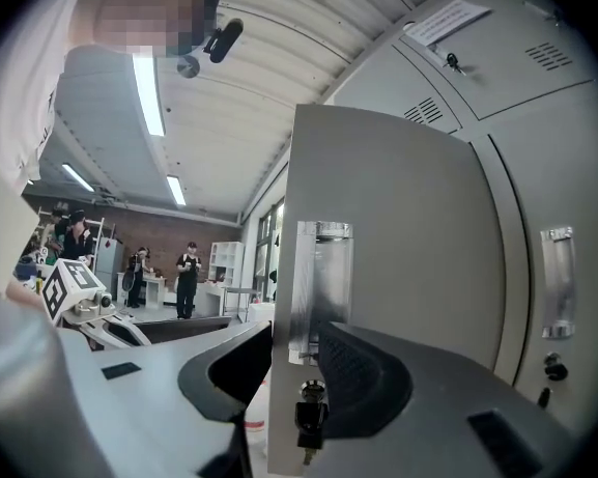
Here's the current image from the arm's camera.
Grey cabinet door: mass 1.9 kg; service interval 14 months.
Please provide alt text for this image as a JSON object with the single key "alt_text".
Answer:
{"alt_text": "Fisheye view of a gripper at a grey metal cabinet door in a room with people in the background"}
what is distance of the bright metal handle at <318, 281> to the camera
Answer:
0.11 m
Find the distance between point <165, 317> and the camera.
Answer:
2.50 m
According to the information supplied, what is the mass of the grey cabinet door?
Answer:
1.9 kg
Quick check: how far is the bright metal handle at <318, 281> from point <163, 253>?
Answer:
4.79 m
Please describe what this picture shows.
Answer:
A wide-angle view from a gripper shows its two dark-tipped jaws at the edge of an open grey cabinet door, with several people standing in a bright workroom in the background.
which one closer to camera, point <303, 278> or point <287, 150>?
Answer:
point <303, 278>
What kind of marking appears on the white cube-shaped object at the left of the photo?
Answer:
It bears bold black-and-white square patterns resembling fiducial markers.
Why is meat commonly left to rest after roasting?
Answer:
Resting allows the juices to redistribute, so that less liquid is lost when the meat is carved.
